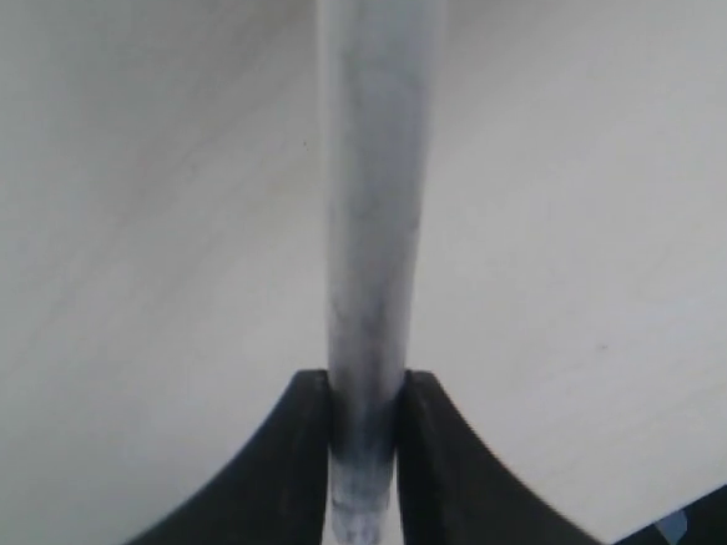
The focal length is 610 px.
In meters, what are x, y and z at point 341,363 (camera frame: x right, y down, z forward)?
(-0.004, 0.015, 0.101)

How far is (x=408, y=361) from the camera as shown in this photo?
197 mm

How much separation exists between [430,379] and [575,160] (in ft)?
0.276

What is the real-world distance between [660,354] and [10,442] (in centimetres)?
22.6

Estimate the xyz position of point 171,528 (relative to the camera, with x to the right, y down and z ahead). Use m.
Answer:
(-0.021, 0.028, 0.068)

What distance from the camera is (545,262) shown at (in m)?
0.177

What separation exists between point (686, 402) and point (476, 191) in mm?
95

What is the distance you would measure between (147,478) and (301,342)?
0.086 meters

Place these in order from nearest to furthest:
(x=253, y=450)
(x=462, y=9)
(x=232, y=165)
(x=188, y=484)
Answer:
(x=253, y=450) < (x=462, y=9) < (x=232, y=165) < (x=188, y=484)

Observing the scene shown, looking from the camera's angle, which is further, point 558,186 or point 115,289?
point 115,289

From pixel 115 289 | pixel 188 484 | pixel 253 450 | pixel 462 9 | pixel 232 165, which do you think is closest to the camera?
pixel 253 450

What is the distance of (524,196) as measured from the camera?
0.170 metres

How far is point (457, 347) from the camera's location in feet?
0.632

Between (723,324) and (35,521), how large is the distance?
0.257m

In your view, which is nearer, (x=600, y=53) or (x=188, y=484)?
(x=600, y=53)

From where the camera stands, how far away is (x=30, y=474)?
23.6 cm

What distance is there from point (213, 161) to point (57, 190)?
0.164ft

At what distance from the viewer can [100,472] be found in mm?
232

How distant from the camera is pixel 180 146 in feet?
0.574

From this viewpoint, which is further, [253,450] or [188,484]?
[188,484]

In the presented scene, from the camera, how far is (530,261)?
0.178 m

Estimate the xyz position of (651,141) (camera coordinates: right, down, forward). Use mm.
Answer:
(75, -34, 160)

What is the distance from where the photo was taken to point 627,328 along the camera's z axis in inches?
7.23
